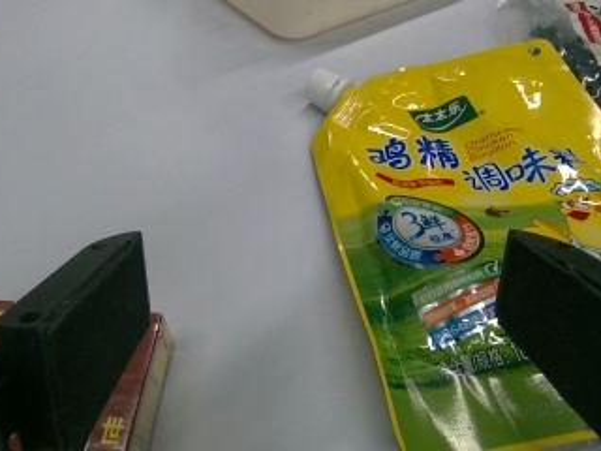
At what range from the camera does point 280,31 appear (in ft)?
0.90

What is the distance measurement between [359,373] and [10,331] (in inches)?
4.58

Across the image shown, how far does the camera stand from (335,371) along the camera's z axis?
147 mm

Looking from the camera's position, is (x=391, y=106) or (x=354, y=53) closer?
(x=391, y=106)

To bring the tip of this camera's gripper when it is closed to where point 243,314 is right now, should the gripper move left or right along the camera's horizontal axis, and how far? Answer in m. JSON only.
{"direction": "left", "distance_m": 0.026}

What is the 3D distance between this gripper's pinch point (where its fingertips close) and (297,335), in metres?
0.05

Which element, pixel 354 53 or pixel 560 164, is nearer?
pixel 560 164

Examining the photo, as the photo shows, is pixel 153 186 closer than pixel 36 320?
No

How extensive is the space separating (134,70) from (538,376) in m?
0.26

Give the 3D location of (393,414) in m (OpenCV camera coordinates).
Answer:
(0.027, 0.056, 0.122)

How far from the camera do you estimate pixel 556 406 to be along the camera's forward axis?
117 millimetres

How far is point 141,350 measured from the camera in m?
0.12

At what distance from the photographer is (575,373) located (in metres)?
0.07

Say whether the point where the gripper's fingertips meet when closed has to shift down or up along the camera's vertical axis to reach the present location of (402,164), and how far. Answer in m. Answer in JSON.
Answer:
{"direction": "up", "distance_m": 0.036}

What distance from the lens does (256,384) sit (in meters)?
0.14

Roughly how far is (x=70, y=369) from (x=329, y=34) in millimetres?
287

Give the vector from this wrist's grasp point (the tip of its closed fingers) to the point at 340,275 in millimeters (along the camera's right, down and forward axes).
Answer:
(13, 13, 58)

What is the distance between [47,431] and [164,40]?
0.890 feet

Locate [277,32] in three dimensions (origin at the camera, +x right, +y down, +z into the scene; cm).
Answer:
(-1.6, -13.1, 27.6)

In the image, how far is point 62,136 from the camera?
0.21 metres

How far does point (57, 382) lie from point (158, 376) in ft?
0.24

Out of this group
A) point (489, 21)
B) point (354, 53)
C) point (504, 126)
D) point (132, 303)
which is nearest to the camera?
point (132, 303)

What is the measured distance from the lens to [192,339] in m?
0.15

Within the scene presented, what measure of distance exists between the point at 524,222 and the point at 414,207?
45 mm

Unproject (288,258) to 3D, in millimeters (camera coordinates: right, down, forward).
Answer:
(-5, 14, 174)

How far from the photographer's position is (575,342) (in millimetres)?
74

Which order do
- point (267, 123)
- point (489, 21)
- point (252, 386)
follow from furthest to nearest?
point (489, 21)
point (267, 123)
point (252, 386)
